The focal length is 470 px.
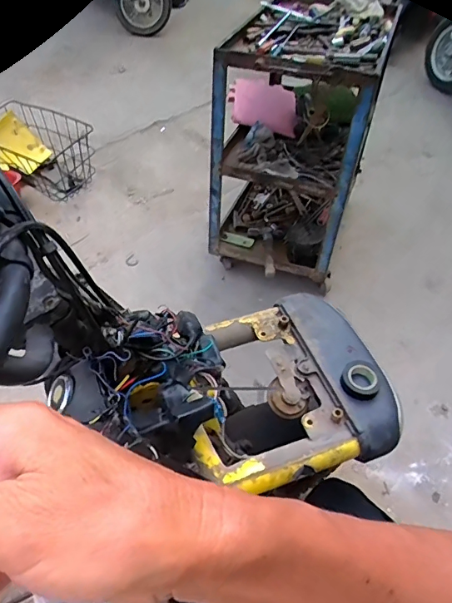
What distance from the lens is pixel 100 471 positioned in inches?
7.26

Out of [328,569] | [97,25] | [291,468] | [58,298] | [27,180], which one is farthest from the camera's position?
[97,25]

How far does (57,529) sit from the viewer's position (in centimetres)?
16.5

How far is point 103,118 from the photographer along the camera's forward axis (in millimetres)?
1991

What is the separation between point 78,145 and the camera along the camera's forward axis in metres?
1.641

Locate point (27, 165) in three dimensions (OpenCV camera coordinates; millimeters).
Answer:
(-675, -461, 1570)

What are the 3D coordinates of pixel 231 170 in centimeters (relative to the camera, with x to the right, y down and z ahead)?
(1.5, -34.0, 120.0)

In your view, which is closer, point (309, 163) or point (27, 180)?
point (309, 163)

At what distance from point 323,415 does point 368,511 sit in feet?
0.701

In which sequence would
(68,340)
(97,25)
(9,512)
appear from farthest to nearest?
(97,25), (68,340), (9,512)

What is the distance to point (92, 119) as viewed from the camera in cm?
199.7

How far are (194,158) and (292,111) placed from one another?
19.99 inches

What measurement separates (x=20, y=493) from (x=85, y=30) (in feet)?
7.485

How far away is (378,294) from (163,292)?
716 mm

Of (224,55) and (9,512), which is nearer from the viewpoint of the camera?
(9,512)

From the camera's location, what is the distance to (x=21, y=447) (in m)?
0.184

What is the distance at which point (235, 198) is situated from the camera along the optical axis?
1.541 m

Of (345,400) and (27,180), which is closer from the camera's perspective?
(345,400)

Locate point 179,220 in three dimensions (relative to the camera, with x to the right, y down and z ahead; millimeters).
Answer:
(-173, -300, 1725)

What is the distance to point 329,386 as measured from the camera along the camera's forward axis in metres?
0.654

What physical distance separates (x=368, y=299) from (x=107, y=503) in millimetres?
1519

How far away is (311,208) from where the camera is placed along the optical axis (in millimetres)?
1529

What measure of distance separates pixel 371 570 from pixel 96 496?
0.471ft
